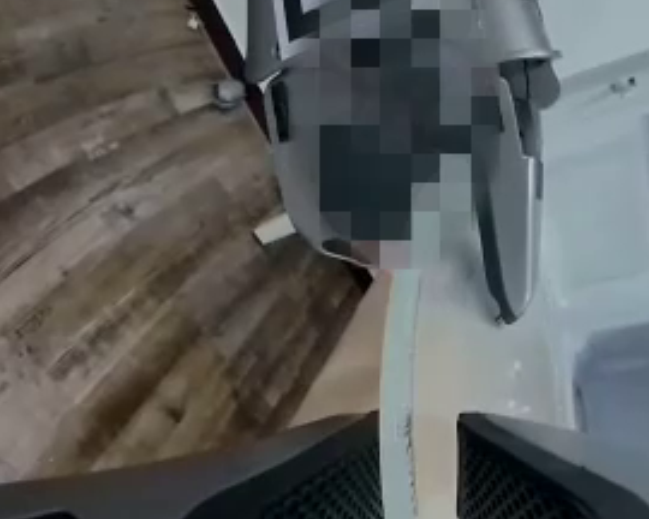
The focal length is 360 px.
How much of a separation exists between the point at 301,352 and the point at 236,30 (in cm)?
102.7

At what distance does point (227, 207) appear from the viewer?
1.06 metres

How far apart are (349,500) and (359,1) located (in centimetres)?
13.6

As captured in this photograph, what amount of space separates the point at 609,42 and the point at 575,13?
106 mm

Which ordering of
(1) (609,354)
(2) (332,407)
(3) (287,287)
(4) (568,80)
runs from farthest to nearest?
(3) (287,287) > (1) (609,354) > (4) (568,80) > (2) (332,407)

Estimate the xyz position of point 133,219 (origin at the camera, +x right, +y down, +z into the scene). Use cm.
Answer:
(-45.5, -8.8, 85.6)

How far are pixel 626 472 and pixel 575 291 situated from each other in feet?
1.53

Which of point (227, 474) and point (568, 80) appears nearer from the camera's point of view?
point (227, 474)

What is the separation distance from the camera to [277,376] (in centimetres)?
105.8

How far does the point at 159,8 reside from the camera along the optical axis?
3.191 ft

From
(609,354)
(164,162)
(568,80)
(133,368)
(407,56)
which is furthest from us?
(164,162)

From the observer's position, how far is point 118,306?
31.34 inches

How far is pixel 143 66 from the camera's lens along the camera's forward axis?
0.92 meters

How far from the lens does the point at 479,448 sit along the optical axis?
86 mm

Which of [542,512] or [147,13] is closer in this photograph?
[542,512]

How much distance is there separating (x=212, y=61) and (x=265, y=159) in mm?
363

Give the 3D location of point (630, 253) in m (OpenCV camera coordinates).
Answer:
(0.376, -0.003, 0.349)

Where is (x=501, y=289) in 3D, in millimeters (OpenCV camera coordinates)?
(77, 14, 148)

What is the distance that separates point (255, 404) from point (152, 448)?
0.29 meters

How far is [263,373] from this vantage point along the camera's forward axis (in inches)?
40.38

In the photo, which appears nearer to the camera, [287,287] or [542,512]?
[542,512]

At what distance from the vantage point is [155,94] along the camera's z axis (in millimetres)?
942

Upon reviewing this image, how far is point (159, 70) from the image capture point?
958mm
